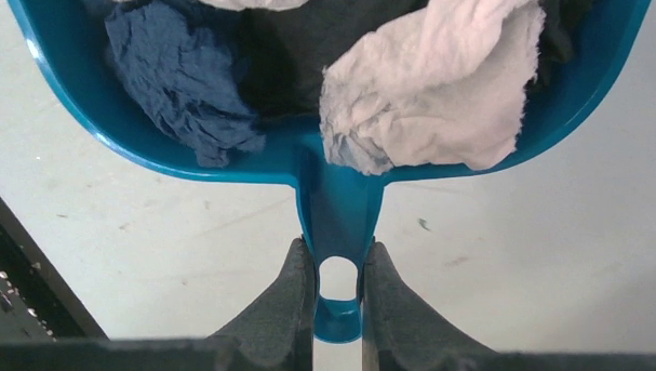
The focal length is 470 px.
- pixel (7, 171)/the blue plastic dustpan at (339, 196) closer to camera: blue plastic dustpan at (339, 196)
- real distance pixel (433, 341) to the blue plastic dustpan at (339, 196) (cm): 5.3
- depth at pixel (151, 145) (cm): 10.2
- pixel (303, 124) z-depth (cm): 11.4
- depth order pixel (225, 220) vs pixel (433, 341) - farther: pixel (225, 220)
- deeper of pixel (14, 290) and pixel (462, 129): pixel (14, 290)
- Euclidean distance pixel (462, 129) to pixel (7, 171) (cm): 31.7
- Distance (pixel (303, 124), pixel (14, 290)) (cm): 31.3
